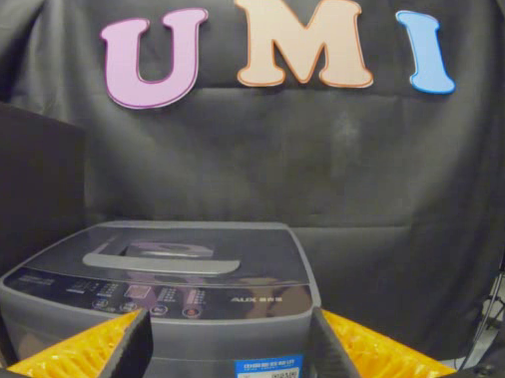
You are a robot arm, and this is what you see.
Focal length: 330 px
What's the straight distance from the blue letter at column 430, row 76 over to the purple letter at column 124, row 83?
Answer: Approximately 798 mm
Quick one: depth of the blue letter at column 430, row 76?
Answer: Approximately 721 mm
